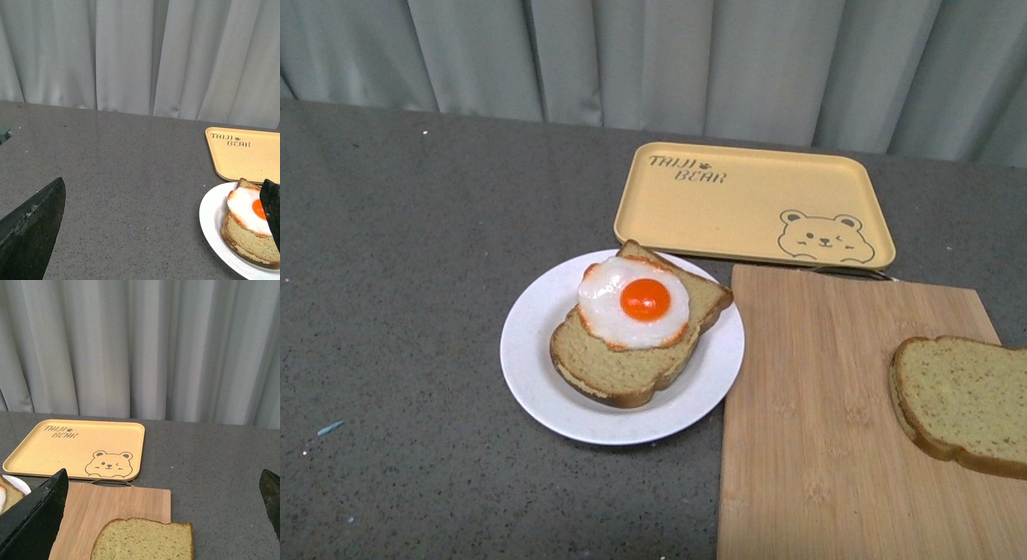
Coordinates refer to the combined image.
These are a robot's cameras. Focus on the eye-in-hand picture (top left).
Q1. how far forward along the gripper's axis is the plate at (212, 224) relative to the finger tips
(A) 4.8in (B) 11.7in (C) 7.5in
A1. (C) 7.5in

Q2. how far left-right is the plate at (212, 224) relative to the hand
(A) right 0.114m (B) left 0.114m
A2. (A) right 0.114m

